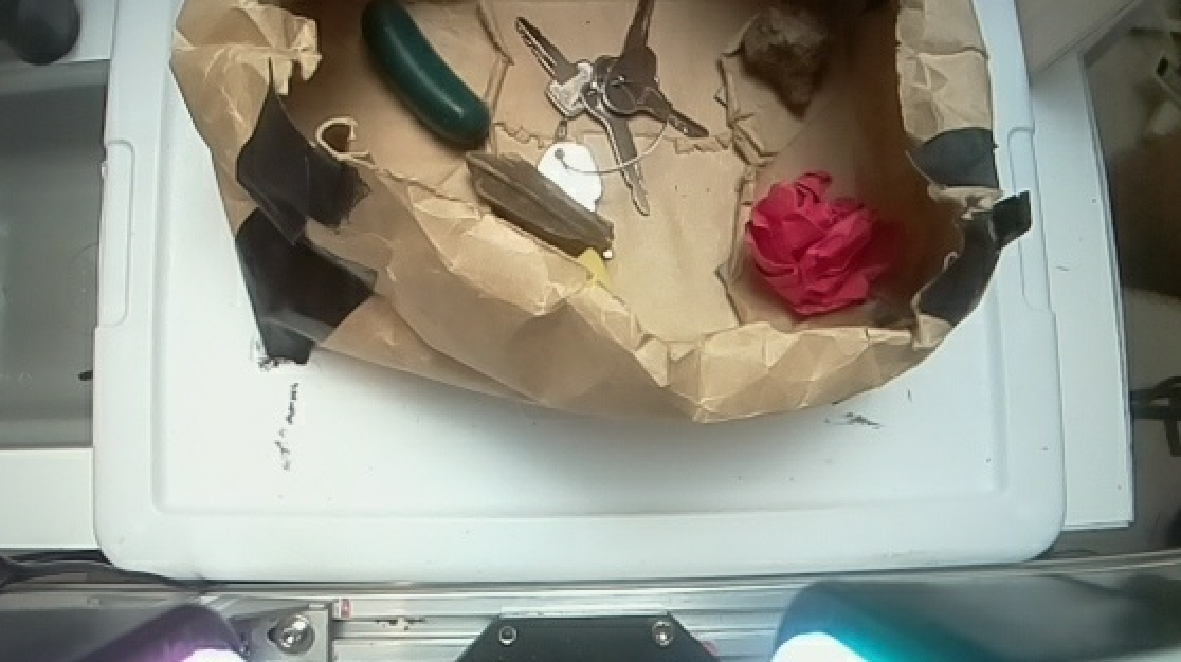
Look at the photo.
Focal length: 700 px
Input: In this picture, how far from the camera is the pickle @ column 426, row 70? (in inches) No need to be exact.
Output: Approximately 11 in.
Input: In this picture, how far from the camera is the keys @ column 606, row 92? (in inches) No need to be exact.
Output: Approximately 12 in.
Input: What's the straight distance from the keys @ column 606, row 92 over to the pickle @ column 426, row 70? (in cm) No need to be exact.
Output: Approximately 8 cm.
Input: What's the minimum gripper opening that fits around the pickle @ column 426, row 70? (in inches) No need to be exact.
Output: Approximately 1 in.
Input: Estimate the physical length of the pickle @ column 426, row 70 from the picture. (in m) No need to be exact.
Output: Approximately 0.08 m.
